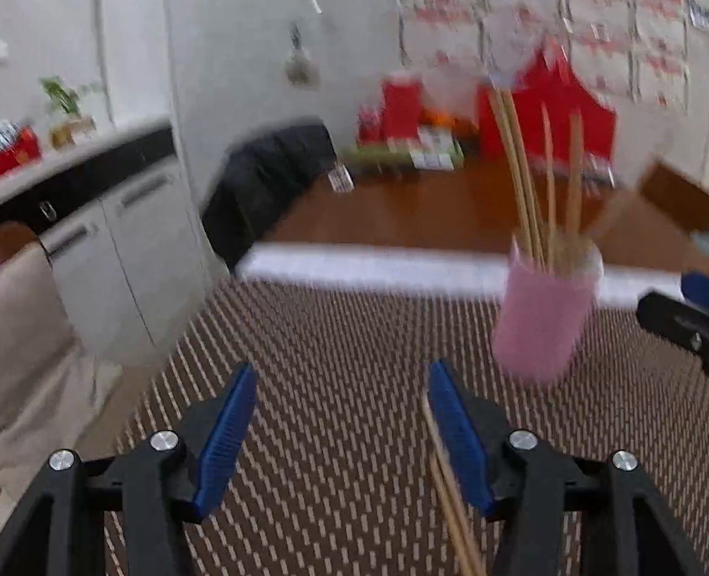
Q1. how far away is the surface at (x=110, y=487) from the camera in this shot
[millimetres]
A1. 61 millimeters

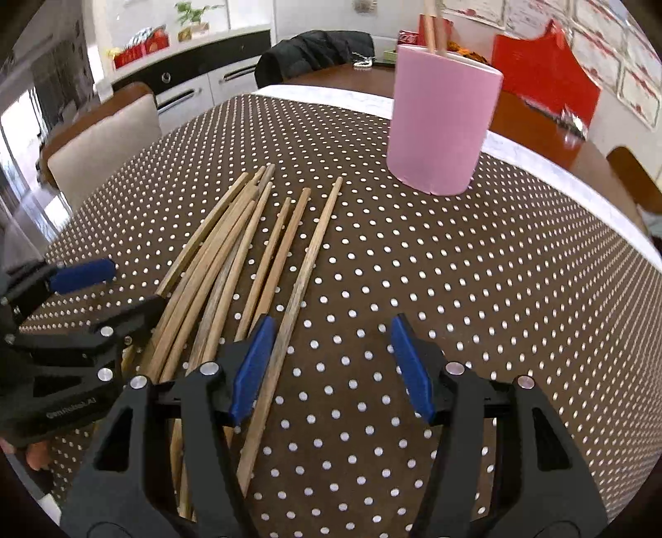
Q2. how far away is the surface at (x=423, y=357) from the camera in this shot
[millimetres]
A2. 83 millimeters

